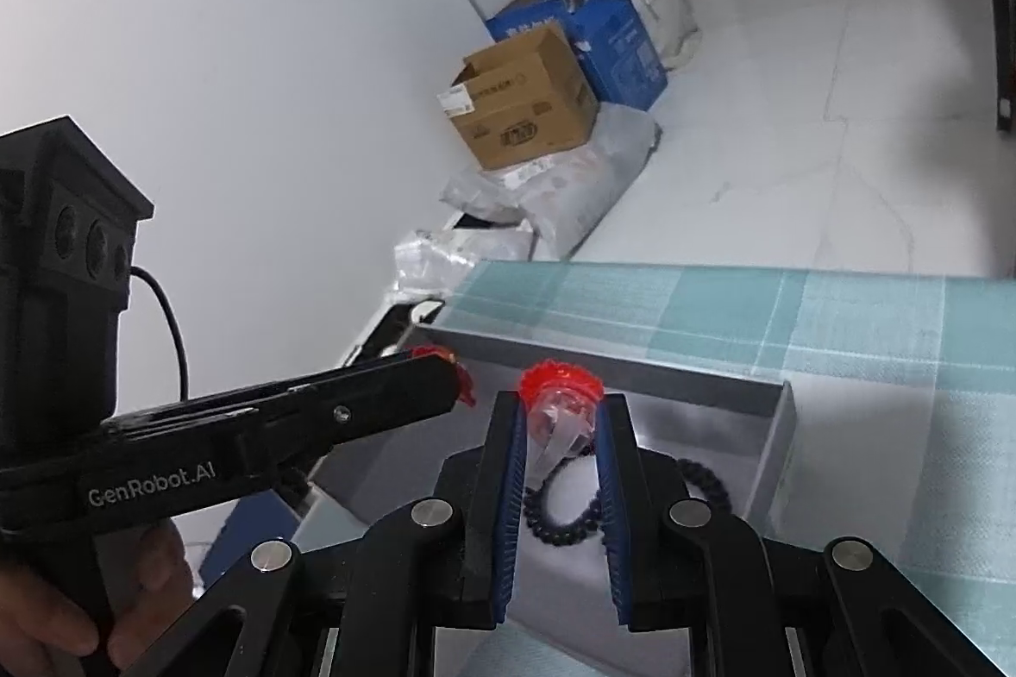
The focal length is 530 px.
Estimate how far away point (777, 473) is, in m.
0.142
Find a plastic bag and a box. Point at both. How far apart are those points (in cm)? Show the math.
Plastic bag: pixel (565, 191), depth ≈ 101.7 cm
Box: pixel (522, 98), depth ≈ 102.1 cm
Difference across the image ≈ 21.0 cm
Depth difference = 102.1 − 101.7 = 0.4 cm
Straight-line distance = √(difference across the image² + depth difference²) = √(21.0² + 0.4²) = 21.0 cm
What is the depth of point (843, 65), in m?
1.080
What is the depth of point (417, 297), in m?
1.084
